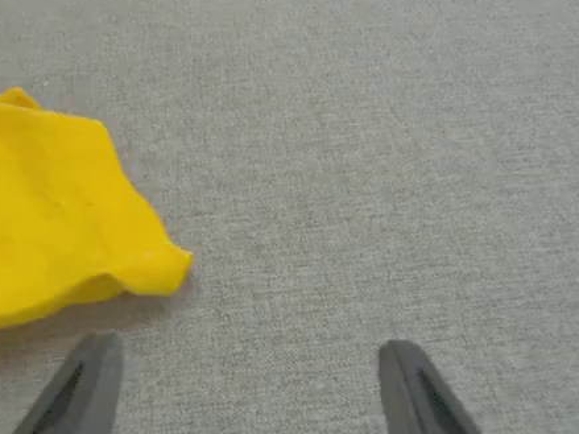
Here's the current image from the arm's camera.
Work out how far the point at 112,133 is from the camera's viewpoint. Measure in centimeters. Around 22 centimeters.
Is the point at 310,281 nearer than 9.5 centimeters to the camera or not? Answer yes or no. No.
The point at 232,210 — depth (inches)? Maybe 8 inches.
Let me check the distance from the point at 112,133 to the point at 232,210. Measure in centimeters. Close to 6 centimeters.
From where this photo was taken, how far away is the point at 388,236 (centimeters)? The camera is 18 centimeters from the point at 388,236.
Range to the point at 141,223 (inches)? I'd say 7 inches.
